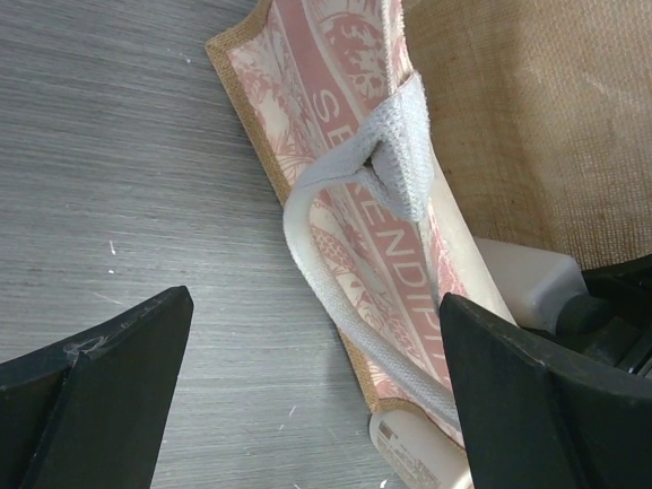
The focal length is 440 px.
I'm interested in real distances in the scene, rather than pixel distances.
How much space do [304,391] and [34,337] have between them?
0.21 meters

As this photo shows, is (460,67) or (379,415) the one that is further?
(379,415)

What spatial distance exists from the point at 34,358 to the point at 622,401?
0.333 feet

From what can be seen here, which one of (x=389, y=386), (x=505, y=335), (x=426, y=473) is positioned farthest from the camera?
(x=389, y=386)

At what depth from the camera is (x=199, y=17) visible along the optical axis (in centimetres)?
31.0

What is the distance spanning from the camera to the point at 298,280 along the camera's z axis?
372 millimetres

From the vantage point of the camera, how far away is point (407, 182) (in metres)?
0.12

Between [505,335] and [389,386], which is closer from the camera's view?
[505,335]

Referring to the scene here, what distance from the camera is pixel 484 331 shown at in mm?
111

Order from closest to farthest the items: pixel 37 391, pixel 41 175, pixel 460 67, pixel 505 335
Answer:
pixel 37 391
pixel 505 335
pixel 460 67
pixel 41 175

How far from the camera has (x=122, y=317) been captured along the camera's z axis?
0.11 m

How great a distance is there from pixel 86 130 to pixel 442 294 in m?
0.26

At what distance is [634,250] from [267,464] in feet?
1.08

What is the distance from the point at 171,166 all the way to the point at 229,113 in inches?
2.31

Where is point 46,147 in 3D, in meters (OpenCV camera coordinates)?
(-0.185, -0.064, 0.289)

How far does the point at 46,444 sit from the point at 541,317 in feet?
0.81

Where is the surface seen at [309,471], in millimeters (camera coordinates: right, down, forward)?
(-16, 211, 406)

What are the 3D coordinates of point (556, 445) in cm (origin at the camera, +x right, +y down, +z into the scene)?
(4.1, 3.6, 7.8)

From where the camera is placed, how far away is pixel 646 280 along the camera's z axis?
23.2cm

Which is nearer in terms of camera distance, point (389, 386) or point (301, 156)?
point (301, 156)

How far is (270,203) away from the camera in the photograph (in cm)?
35.2

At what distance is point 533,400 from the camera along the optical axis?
86 millimetres

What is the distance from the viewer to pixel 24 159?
285mm
